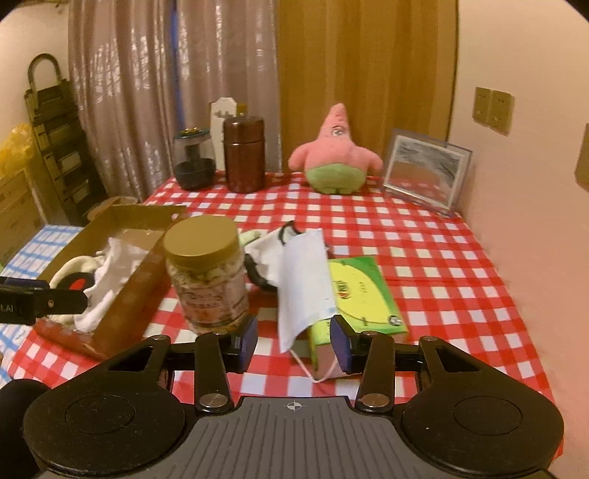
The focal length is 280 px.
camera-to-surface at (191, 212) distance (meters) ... 0.646
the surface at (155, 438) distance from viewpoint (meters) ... 0.044
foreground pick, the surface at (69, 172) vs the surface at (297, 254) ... surface at (297, 254)
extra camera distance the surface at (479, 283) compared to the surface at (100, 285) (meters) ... 0.100
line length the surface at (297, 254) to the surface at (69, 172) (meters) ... 2.324
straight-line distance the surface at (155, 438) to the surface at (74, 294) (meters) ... 0.182
